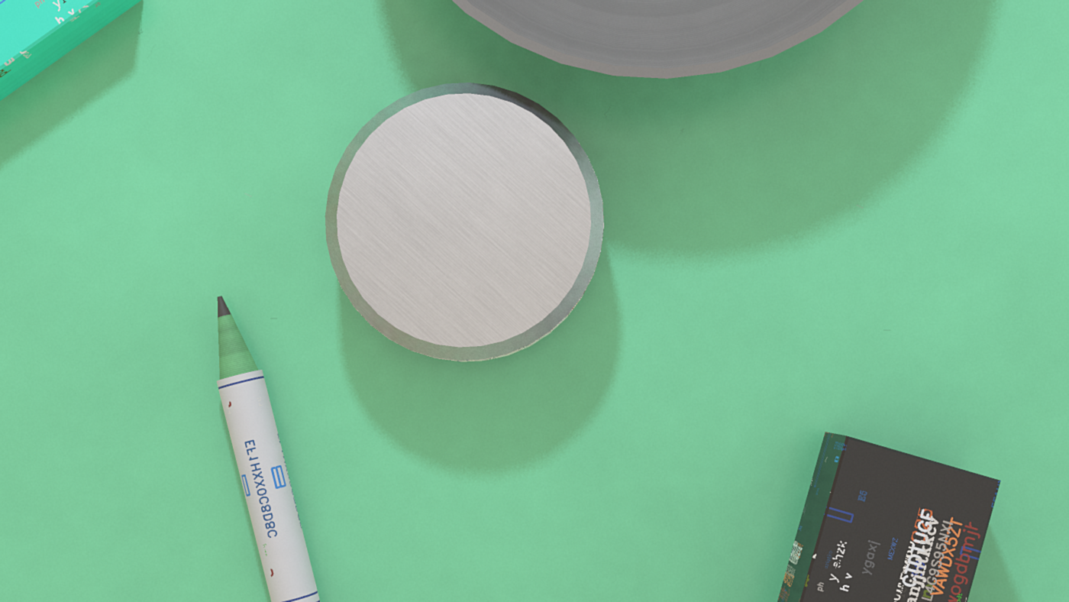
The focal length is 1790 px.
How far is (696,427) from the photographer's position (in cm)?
57.2

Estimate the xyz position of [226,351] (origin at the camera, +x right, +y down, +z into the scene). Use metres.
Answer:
(-0.097, 0.016, 0.562)

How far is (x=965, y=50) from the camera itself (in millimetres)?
578

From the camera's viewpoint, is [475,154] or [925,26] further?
[925,26]

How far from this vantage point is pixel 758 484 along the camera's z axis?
1.875 feet

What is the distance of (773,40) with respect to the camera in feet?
1.746

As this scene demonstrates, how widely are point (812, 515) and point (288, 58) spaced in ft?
0.726

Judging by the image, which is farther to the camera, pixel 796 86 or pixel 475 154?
pixel 796 86

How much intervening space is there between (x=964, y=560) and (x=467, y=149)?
19.3cm

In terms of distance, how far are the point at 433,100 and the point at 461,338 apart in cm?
7.3

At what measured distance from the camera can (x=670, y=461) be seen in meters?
0.572

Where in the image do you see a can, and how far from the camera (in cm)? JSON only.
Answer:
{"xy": [464, 221], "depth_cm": 54.0}

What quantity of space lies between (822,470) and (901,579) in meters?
0.044

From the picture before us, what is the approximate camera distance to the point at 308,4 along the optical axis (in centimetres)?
57.8

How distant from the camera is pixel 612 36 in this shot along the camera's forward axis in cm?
55.2

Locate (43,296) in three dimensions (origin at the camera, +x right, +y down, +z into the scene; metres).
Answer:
(-0.158, -0.002, 0.574)

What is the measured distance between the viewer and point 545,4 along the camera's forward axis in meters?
0.558
